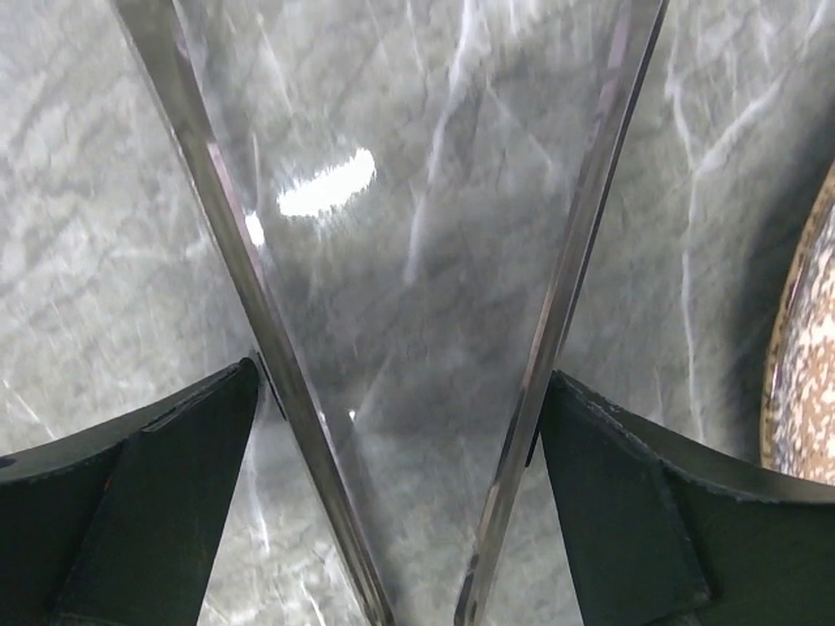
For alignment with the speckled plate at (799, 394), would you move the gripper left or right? Right.
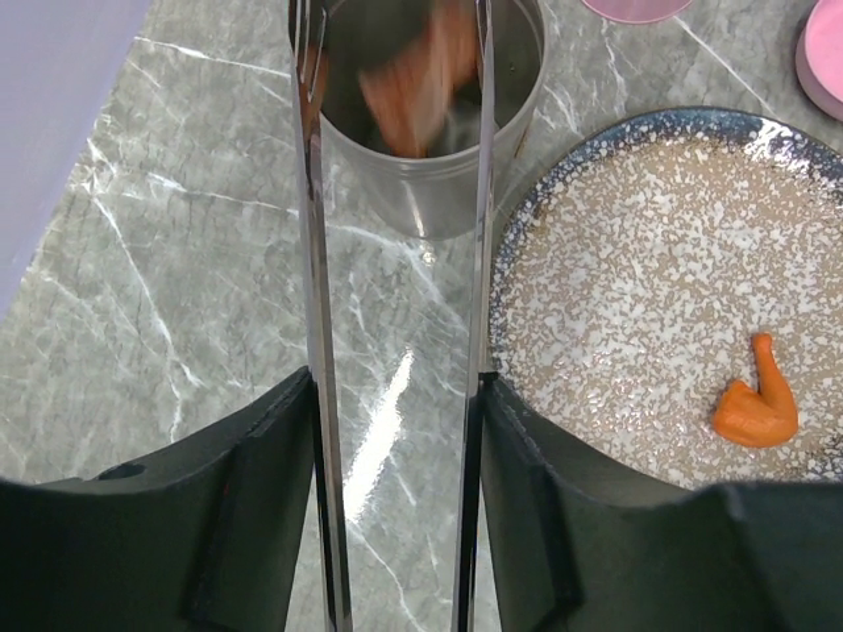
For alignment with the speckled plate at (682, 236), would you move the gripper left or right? Right.
